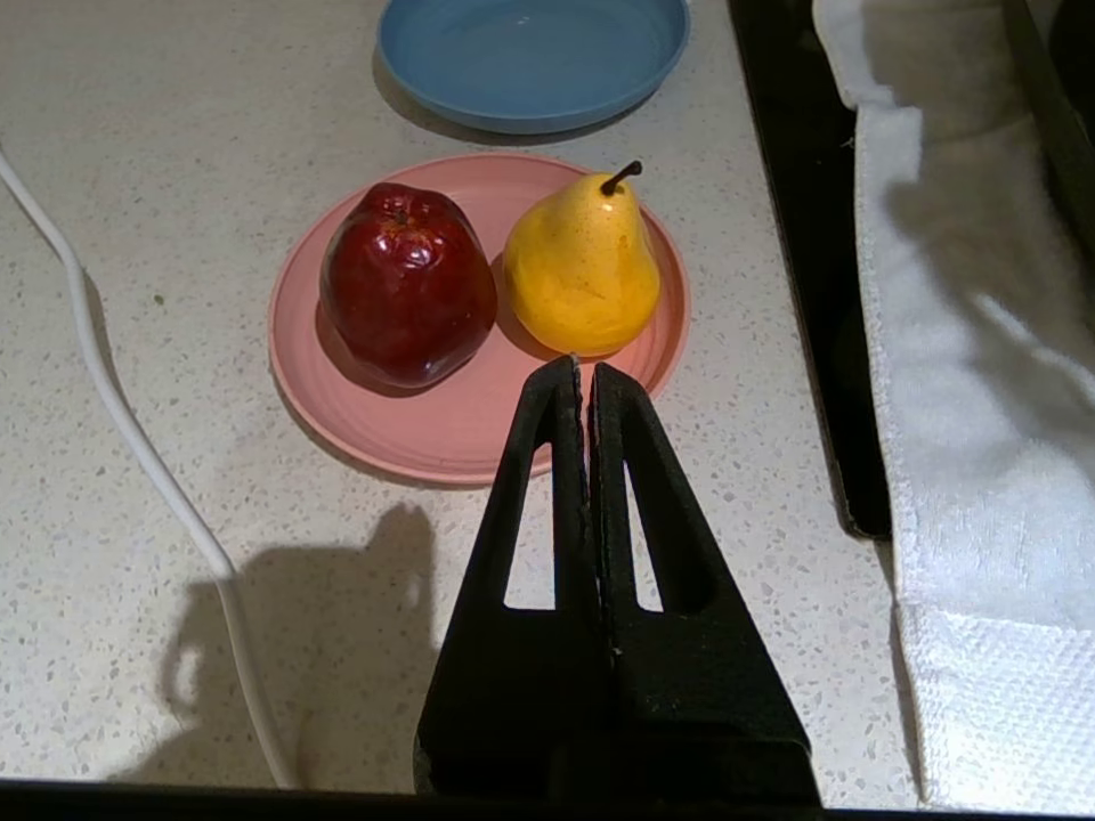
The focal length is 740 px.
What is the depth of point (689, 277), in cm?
37.9
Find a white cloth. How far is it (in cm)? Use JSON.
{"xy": [1055, 440], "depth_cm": 30.5}
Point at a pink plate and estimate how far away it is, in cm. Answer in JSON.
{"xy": [427, 435], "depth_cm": 32.6}
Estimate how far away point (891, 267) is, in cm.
36.4
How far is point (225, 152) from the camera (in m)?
0.442
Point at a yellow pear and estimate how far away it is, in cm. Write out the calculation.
Position in the image: (578, 263)
Edges: (505, 277), (652, 253)
Size in pixels = sqrt((652 - 505)**2 + (277 - 253)**2) = 149 px
True size ~ 6.2 cm
Depth = focal length * true size / size in pixels = 740 * 6.2 / 149 = 30.8 cm
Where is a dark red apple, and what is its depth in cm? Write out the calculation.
Position in the image: (406, 292)
Edges: (356, 207), (461, 365)
Size in pixels = sqrt((461 - 356)**2 + (365 - 207)**2) = 190 px
True size ~ 7.7 cm
Depth = focal length * true size / size in pixels = 740 * 7.7 / 190 = 30.0 cm
